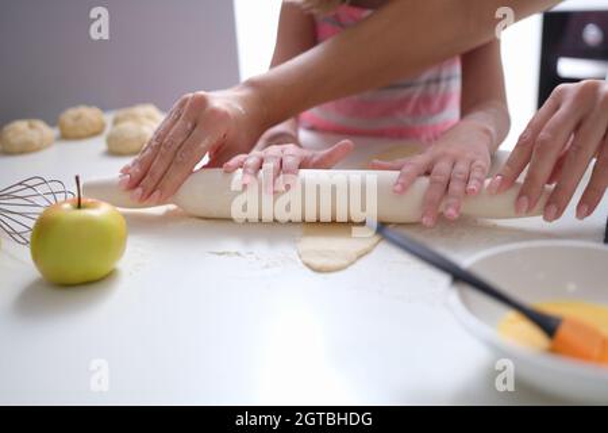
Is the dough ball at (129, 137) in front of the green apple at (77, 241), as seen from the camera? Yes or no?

No

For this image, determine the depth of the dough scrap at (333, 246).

Its depth is about 29.8 inches.

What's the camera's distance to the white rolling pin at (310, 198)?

Estimated at 31.2 inches.

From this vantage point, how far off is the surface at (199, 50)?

Looks like 56.6 inches.

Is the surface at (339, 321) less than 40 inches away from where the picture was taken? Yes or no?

Yes

